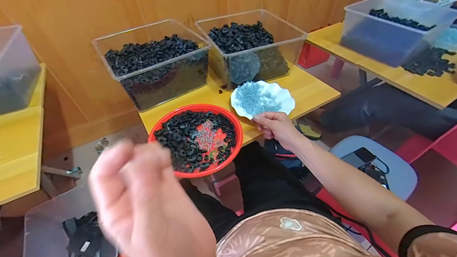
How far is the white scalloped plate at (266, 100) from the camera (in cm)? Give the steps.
Opposite edges: (230, 104), (291, 96)
Physical size ≈ 19.1 cm
Apparent size = √((291 − 230)² + (104 − 96)²) = 62 px
Focal length ≈ 200 px
Distance from the camera = focal length × physical size ÷ apparent size = 200 × 19.1 ÷ 62 = 61.6 cm
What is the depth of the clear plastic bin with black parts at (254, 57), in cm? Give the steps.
Opposite edges: (209, 61), (307, 34)
Physical size ≈ 36.6 cm
Apparent size = √((307 − 209)² + (61 − 34)²) = 102 px
Distance from the camera = focal length × physical size ÷ apparent size = 200 × 36.6 ÷ 102 = 71.8 cm
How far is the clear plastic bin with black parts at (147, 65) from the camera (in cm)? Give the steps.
Opposite edges: (113, 78), (205, 39)
Physical size ≈ 34.1 cm
Apparent size = √((205 − 113)² + (78 − 39)²) = 100 px
Distance from the camera = focal length × physical size ÷ apparent size = 200 × 34.1 ÷ 100 = 68.2 cm
